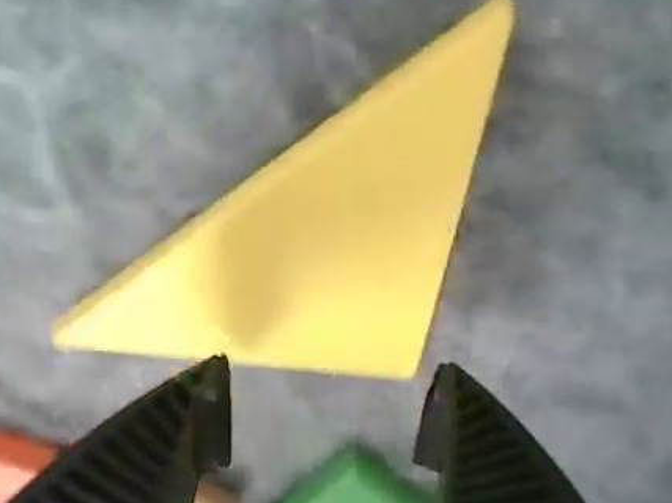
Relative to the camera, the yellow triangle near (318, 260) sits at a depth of 5.0 inches.
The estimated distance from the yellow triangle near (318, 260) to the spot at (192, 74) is 1.5 inches.
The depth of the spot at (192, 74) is 4.6 inches.
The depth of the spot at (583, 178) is 5.1 inches.
